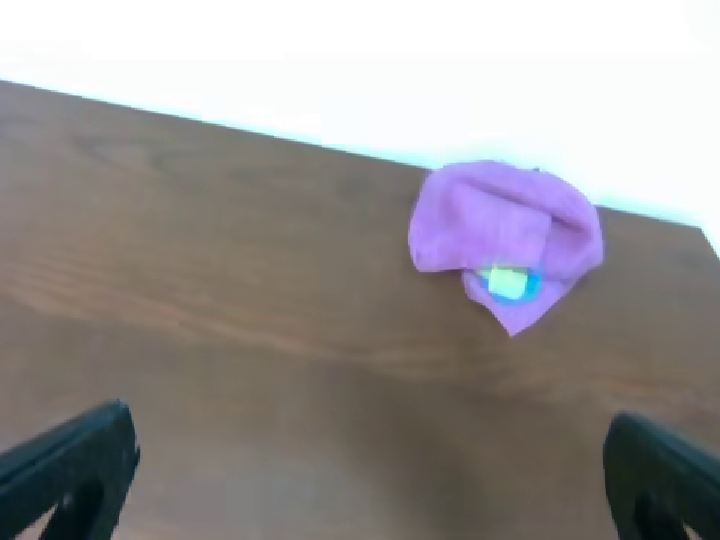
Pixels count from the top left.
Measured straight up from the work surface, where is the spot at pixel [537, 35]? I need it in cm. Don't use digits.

Nineteen centimetres.

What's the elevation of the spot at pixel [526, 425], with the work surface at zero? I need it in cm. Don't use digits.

Zero centimetres.

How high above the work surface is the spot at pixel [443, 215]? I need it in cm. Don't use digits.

Four centimetres.

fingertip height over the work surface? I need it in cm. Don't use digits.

Thirty centimetres.

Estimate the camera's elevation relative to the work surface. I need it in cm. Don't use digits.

Thirty-nine centimetres.

